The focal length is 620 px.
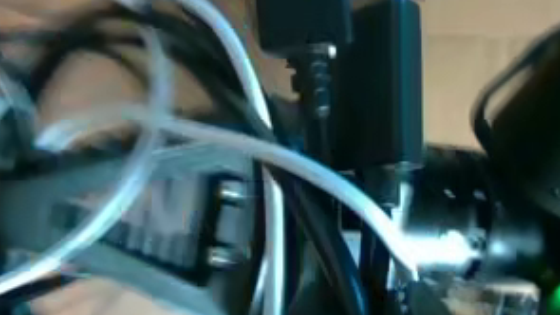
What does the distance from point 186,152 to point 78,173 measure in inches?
1.23

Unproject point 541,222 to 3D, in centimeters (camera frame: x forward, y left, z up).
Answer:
(22.1, -9.7, -2.5)

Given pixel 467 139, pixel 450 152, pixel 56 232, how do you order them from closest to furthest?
1. pixel 56 232
2. pixel 450 152
3. pixel 467 139

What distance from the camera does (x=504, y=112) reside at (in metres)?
0.214

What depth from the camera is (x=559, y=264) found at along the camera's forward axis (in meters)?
0.226

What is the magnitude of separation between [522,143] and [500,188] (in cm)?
2.2

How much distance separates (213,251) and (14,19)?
0.234 m

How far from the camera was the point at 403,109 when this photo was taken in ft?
0.532

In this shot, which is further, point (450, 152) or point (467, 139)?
point (467, 139)

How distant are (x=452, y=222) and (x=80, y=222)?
12.0 centimetres

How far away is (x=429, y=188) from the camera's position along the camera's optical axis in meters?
0.213

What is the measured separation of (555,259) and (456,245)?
43mm

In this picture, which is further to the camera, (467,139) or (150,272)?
(467,139)

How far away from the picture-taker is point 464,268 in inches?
8.69

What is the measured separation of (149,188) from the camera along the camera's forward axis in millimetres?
193

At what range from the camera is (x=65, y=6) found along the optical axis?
0.391 metres

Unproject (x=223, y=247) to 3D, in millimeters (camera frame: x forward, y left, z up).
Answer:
(198, 17, -27)

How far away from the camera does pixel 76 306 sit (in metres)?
0.425

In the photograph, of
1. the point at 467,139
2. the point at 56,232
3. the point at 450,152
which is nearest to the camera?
the point at 56,232

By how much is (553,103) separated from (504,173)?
33mm

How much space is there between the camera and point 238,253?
198 millimetres

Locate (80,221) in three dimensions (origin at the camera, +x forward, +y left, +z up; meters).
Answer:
(0.193, 0.057, -0.018)
